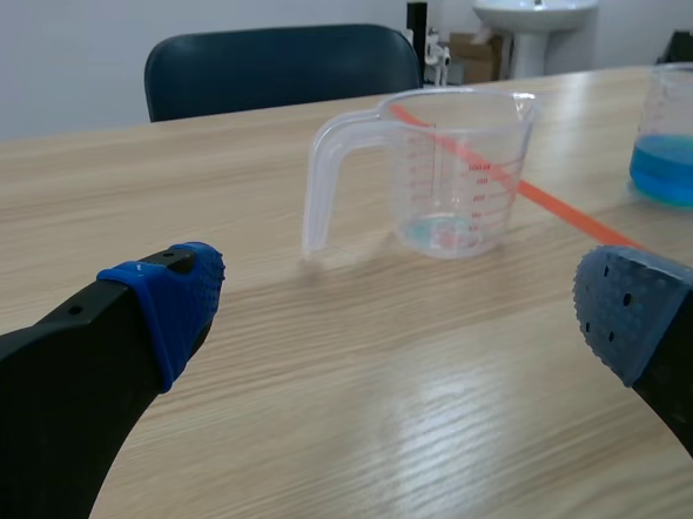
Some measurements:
From the camera's point of view, which is nearer: the point at (x=310, y=17) or the point at (x=497, y=186)? The point at (x=497, y=186) is the nearer one.
The point at (x=149, y=450) vs the point at (x=526, y=345): is the first one nearer the camera? (yes/no) Yes.
What's the z-distance of the point at (x=148, y=298) from the camera? Looks like 0.088 metres.
Depth reading at the point at (x=522, y=179)? The camera is 0.398 metres from the point at (x=522, y=179).
Q: distance between the point at (x=362, y=438) and the point at (x=310, y=17)? It comes to 2.205 metres.
